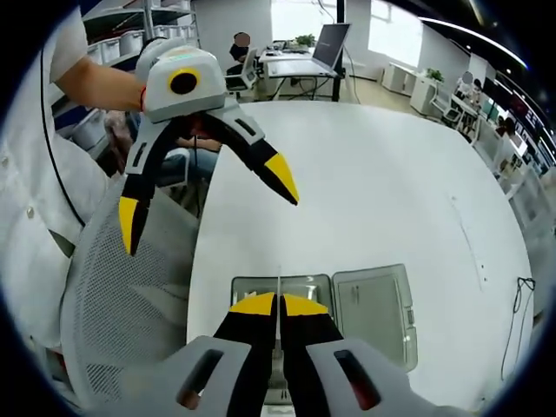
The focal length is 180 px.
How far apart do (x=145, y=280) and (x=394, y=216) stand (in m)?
0.42

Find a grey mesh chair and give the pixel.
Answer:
[130, 321]

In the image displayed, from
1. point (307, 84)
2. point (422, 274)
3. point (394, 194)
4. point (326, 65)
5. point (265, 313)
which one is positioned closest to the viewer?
point (265, 313)

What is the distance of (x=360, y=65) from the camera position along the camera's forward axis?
1423 mm

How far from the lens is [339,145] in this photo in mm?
414

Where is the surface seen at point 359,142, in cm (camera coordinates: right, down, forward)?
(21.1, -18.5, 42.5)

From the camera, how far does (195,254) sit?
10.44 inches

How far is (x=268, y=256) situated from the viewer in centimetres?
26.2

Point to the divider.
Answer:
(279, 282)

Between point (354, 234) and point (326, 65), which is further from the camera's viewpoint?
point (326, 65)

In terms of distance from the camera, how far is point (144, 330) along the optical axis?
0.529ft

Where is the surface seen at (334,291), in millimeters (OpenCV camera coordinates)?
(65, 92, 194)

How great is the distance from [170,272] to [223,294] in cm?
9.2

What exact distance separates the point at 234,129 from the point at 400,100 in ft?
14.21

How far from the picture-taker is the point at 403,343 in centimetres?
15.2

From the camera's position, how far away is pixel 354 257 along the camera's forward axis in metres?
0.25

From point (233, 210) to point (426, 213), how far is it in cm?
38.4

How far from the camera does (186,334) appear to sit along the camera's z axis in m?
0.21
